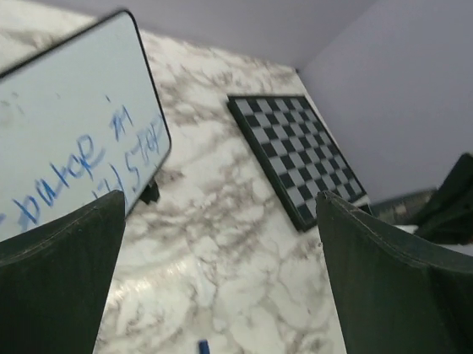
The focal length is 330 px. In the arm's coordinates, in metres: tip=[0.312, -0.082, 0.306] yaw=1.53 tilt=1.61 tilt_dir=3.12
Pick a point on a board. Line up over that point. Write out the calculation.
Board: at (65, 128)
Spot straight below the gripper: (61, 335)
Offset right in the picture ≈ -0.074 m
Offset up in the picture ≈ 0.139 m
Picture right, in the arm's axes = (cos(yaw), sin(yaw)) = (cos(1.53), sin(1.53)) = (0.041, 0.999)
Picture up, in the arm's axes = (-sin(yaw), cos(yaw)) = (-0.999, 0.041)
Move = offset right × picture right + offset up × picture up = -0.074 × (0.041, 0.999) + 0.139 × (-0.999, 0.041) = (-0.142, -0.068) m
Target = tip + move = (0.312, -0.082) + (-0.142, -0.068) = (0.170, -0.150) m
Length of the move = √((-0.142)² + (-0.068)²) = 0.157 m
Already lined up (within 0.02 m)? 0.157 ≥ 0.02, so no
